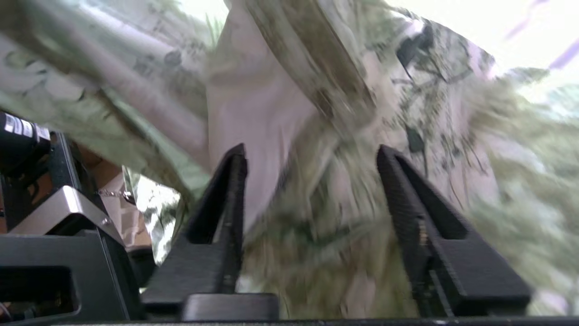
Prompt: Along the viewing direction, how far away is the spot at pixel (23, 240)? In metres, please. No need to be exact.
Response: 0.35 metres

Prompt: Along the viewing direction, how far away is the spot at pixel (549, 230)? In metres, please. No need to be exact.
Response: 0.19 metres

Prompt: Along the viewing direction, how far away is the spot at pixel (493, 62)? In metres, please. No need to be exact.
Response: 0.21 metres

Prompt: Along the viewing direction, how far away is the spot at pixel (506, 176)? In metres, please. No need to be exact.
Response: 0.20 metres

